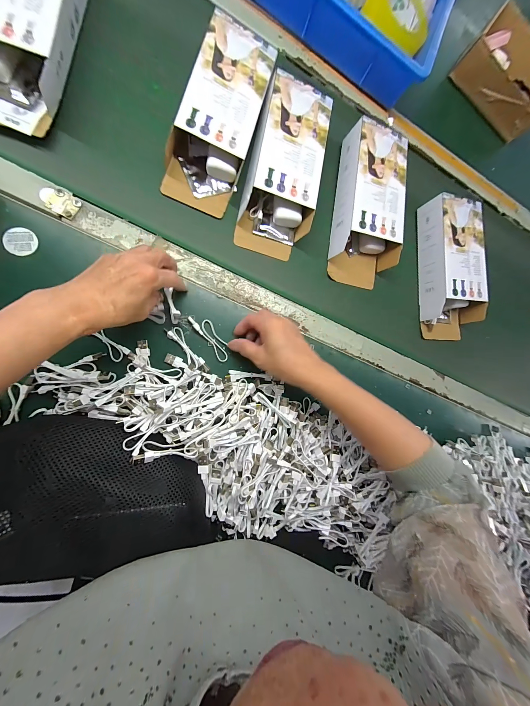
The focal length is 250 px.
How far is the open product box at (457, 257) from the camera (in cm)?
46.4
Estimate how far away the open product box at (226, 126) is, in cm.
36.3
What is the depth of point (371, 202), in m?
0.40
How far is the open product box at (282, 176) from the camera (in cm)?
38.8
